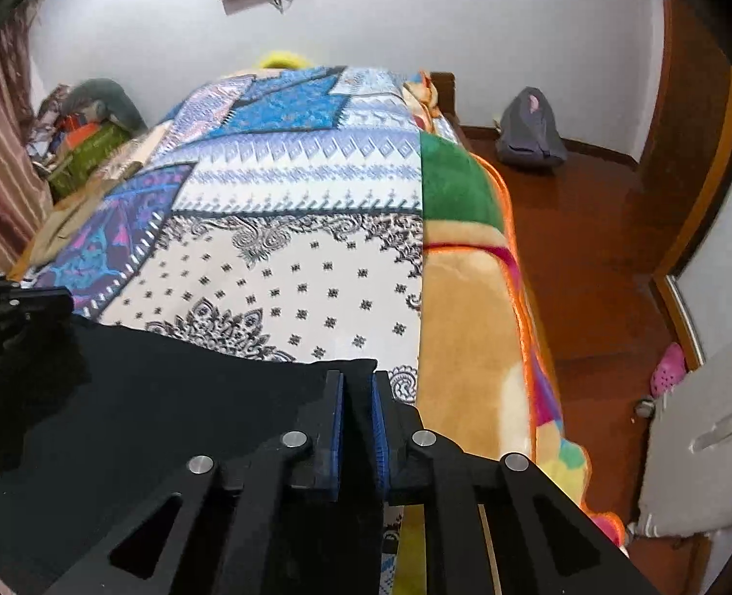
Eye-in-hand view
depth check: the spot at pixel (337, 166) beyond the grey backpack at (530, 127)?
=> No
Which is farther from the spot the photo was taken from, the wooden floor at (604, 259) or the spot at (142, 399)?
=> The wooden floor
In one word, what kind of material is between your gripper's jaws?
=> Fabric
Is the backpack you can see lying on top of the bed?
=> No, it's on the floor.
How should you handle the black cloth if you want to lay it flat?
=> Grip it by an edge, lift it gently and lower it slowly so it spreads without bunching up.
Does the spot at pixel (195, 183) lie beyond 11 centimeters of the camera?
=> Yes
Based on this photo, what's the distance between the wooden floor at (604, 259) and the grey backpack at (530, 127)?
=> 64.2 centimeters
